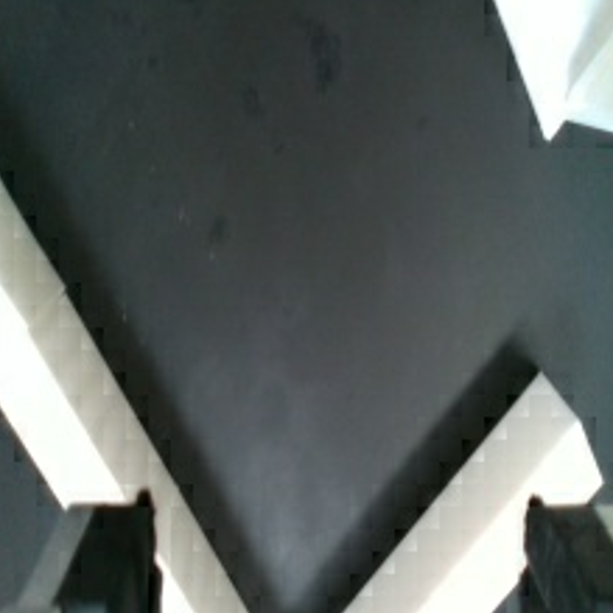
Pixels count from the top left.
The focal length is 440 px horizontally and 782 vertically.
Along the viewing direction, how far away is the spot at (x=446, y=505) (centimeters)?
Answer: The spot at (x=446, y=505) sits about 20.8 cm away.
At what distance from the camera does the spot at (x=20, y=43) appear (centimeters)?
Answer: 17.4 cm or so.
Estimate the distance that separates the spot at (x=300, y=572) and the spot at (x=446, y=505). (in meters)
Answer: I'd say 0.072 m.
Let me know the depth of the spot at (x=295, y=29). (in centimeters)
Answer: Close to 17.7 cm.
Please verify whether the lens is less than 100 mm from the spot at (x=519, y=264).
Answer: no
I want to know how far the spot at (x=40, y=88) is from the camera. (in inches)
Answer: Roughly 7.0 in from the viewpoint.
